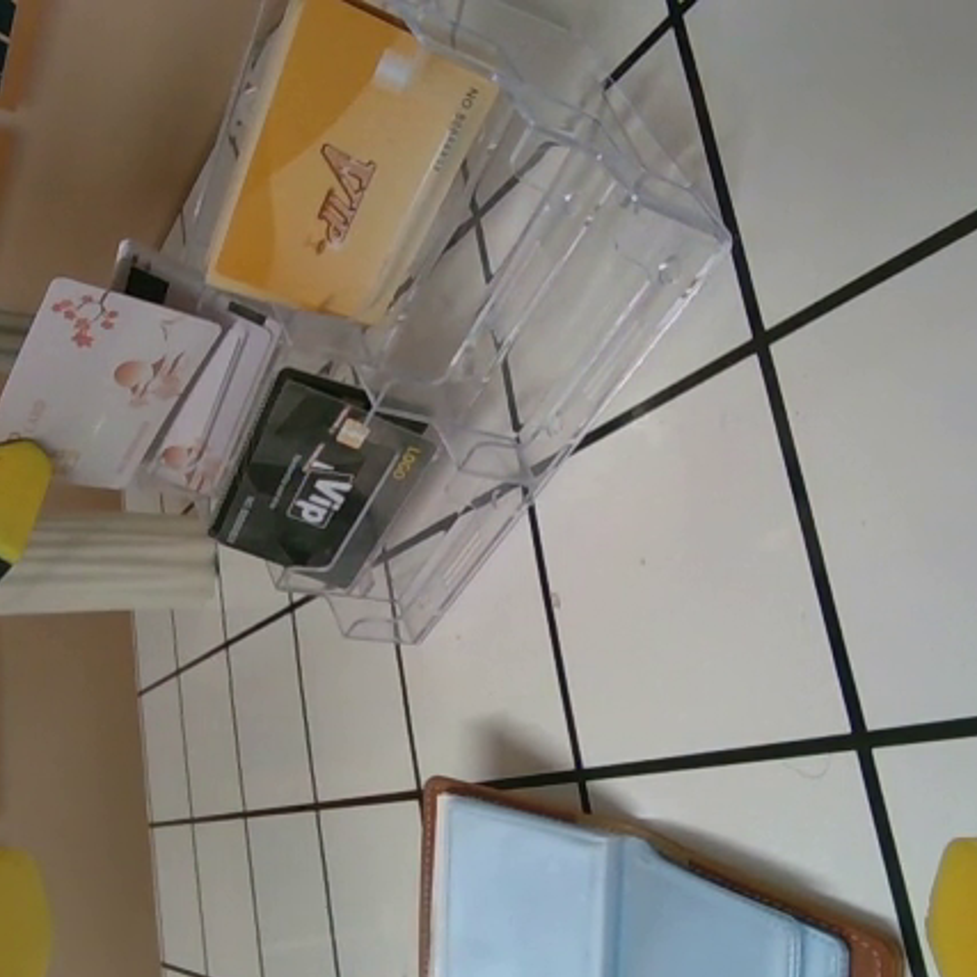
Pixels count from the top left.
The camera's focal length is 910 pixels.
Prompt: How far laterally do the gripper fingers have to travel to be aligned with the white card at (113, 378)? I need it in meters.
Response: Left by 0.121 m

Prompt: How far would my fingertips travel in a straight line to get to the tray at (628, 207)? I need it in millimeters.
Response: 213 mm

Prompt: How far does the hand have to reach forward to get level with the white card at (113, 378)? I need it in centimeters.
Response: 22.8 cm

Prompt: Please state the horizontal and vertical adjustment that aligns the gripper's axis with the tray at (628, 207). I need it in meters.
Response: Right by 0.043 m, up by 0.048 m

